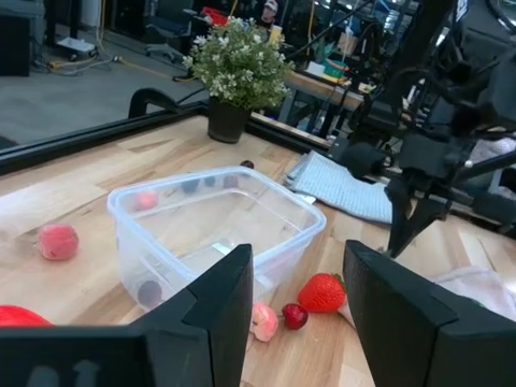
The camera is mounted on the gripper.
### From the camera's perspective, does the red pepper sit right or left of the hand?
Left

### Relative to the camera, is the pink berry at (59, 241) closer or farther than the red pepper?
Farther

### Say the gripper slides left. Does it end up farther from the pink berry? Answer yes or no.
No

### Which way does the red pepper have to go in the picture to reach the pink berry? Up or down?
Up

